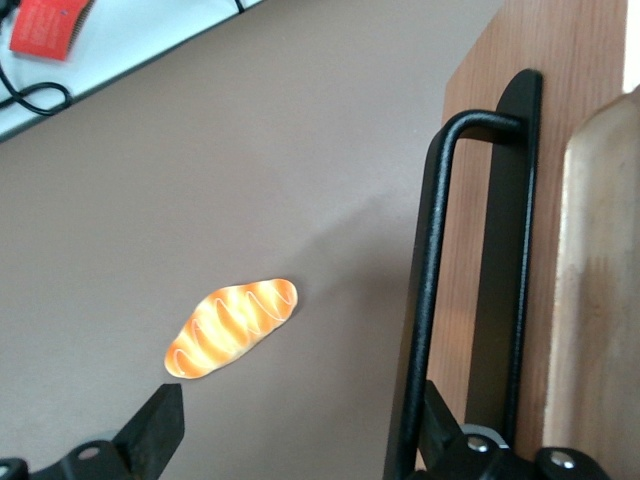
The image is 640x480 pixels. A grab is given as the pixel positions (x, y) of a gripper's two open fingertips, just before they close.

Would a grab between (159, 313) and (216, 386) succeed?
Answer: No

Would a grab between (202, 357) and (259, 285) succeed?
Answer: No

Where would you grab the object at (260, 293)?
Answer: [[204, 285], [258, 356]]

